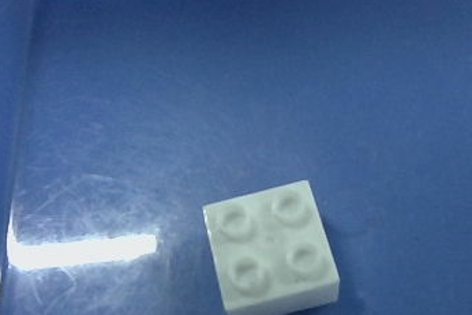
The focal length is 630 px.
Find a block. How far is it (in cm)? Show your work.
Pixel: (268, 240)
Endpoints: (255, 192), (286, 312)
Apparent span = √((286 − 255)² + (312 − 192)²) = 124 px
Physical span ≈ 3.5 cm
Depth = focal length × physical span ÷ apparent span = 630 × 3.5 ÷ 124 = 17.8 cm
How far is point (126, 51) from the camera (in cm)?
23.6
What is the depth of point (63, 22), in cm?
24.3
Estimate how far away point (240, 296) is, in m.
0.170
